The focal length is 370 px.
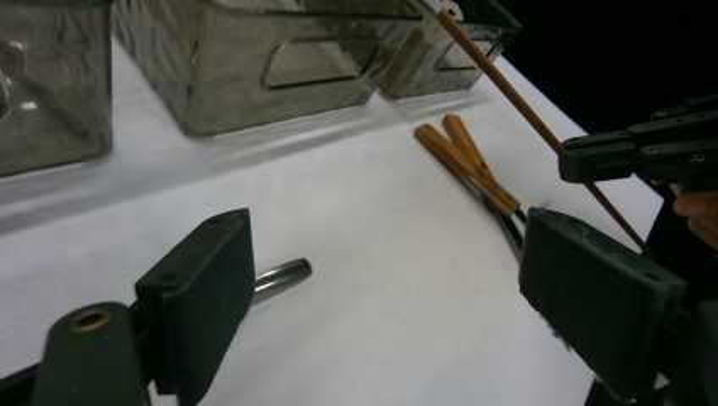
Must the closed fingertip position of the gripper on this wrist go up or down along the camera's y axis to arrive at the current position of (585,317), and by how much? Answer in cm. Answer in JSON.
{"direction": "down", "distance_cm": 1.7}

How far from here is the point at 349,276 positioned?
0.191 metres

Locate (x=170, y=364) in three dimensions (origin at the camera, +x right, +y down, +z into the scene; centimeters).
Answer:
(-3.4, 2.9, 6.5)

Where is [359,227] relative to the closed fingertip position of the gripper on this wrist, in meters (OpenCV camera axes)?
(-0.009, 0.007, 0.101)

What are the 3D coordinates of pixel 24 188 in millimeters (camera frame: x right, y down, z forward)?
(-134, -6, 146)

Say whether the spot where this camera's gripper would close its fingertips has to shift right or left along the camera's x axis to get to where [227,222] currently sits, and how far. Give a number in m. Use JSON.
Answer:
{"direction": "left", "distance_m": 0.042}

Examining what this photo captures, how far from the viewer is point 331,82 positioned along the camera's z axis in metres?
0.232

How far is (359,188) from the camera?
0.234 meters

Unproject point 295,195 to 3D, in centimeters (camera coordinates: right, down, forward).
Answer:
(-3.6, -0.5, 20.7)

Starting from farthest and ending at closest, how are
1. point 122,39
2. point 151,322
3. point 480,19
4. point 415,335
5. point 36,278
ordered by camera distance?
point 480,19 → point 122,39 → point 415,335 → point 36,278 → point 151,322

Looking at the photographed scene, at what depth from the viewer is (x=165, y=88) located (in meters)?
0.194

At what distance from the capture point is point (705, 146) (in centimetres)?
20.1

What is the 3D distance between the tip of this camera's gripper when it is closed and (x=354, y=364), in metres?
0.083

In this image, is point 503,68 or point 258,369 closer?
point 258,369

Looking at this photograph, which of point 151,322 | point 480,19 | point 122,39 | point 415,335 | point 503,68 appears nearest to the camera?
point 151,322

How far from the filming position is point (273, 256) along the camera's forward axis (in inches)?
7.01

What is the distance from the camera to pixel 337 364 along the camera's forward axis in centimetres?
16.1

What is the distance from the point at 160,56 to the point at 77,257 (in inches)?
4.17

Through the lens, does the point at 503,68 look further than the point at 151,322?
Yes

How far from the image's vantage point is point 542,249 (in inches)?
3.50

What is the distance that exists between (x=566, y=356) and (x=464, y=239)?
94mm

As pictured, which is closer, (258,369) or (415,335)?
(258,369)

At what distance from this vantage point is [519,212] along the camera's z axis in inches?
11.19

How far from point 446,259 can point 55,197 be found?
7.89 inches

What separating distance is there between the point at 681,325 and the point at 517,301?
18.4 cm

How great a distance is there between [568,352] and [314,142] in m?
0.210

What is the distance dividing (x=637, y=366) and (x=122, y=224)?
0.578 ft
